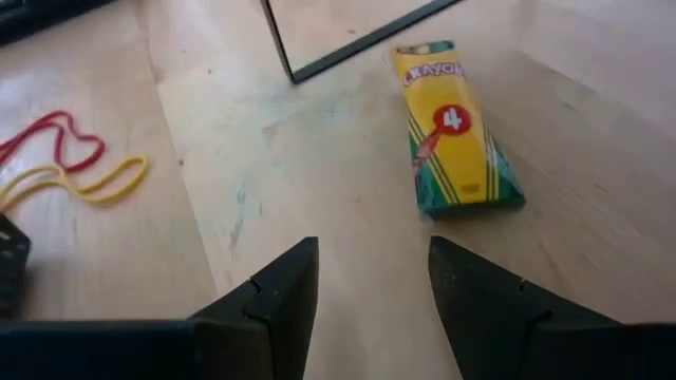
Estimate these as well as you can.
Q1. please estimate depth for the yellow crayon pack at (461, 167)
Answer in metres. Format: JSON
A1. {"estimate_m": 0.124}

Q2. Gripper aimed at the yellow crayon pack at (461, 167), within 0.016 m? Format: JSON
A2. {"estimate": false}

